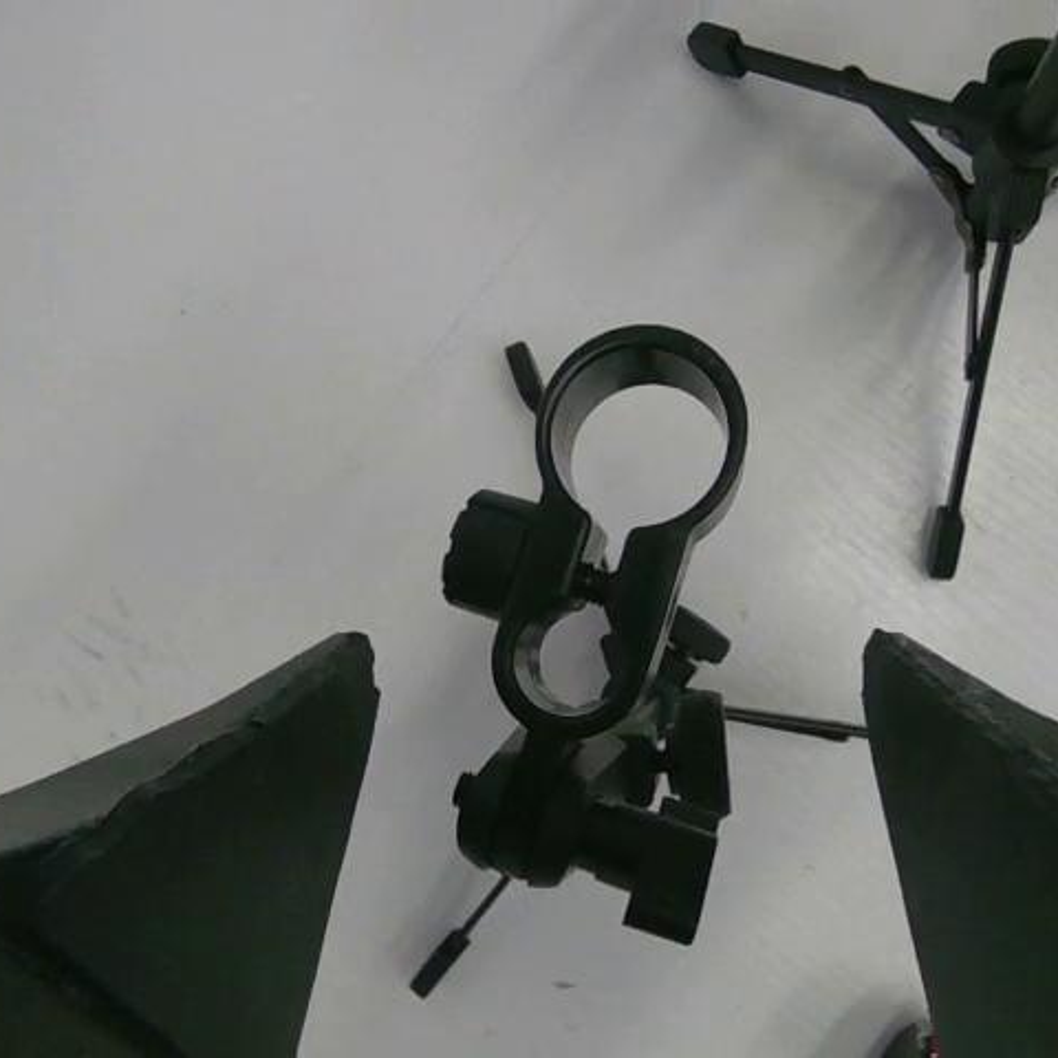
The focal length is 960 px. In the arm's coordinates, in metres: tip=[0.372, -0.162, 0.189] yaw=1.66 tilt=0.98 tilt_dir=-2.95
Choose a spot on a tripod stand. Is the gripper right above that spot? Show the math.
Tripod stand: pixel (1028, 120)
Where the gripper would land: (624, 658)
Gap right in the picture ≈ 0.086 m
Gap up in the picture ≈ 0.130 m
Picture right, in the arm's axes = (cos(yaw), sin(yaw)) = (cos(1.66), sin(1.66)) = (-0.089, 0.996)
Picture up, in the arm's axes = (-sin(yaw), cos(yaw)) = (-0.996, -0.089)
Move = gap right * picture right + gap up * picture up = 0.086 * (-0.089, 0.996) + 0.130 * (-0.996, -0.089) = (-0.137, 0.074) m
Goal = tip + move = (0.372, -0.162) + (-0.137, 0.074) = (0.235, -0.088) m
Length of the move = sqrt((-0.137)^2 + 0.074^2) = 0.156 m
Lined up (within 0.02 m)? 0.156 >= 0.02, so no
